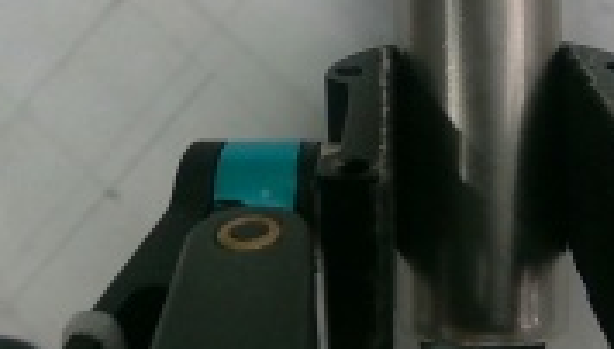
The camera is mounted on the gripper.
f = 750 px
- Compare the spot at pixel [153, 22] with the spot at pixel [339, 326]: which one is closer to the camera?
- The spot at pixel [339, 326].
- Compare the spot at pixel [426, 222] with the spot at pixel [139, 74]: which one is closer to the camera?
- The spot at pixel [426, 222].
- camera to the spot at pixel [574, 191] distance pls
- 83 millimeters.
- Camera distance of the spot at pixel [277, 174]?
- 81 millimeters.
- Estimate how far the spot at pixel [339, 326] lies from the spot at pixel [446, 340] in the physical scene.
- 15 millimeters.
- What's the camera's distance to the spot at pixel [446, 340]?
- 84 millimeters.
